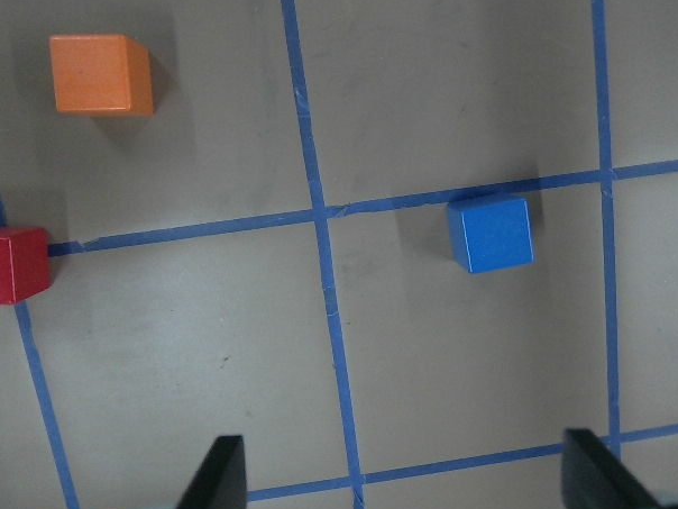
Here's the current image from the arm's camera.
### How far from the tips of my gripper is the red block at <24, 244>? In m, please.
From the end effector fingertips to the red block at <24, 244> it is 0.341 m.

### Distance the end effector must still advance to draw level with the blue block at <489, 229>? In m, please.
Depth-wise, along the approach, the blue block at <489, 229> lies in front of the fingers by 0.222 m.

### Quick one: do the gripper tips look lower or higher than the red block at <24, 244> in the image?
The gripper tips are lower in the image.

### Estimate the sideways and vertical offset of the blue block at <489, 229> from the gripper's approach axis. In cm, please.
To line the gripper up with the blue block at <489, 229> in its own frame, it should move 8.0 cm to the right and 5.6 cm up.

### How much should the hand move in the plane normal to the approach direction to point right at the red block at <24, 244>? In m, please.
In the tool frame, pointing the fingers straight at the red block at <24, 244> calls for a shift of 0.257 m to the left and 0.046 m up.

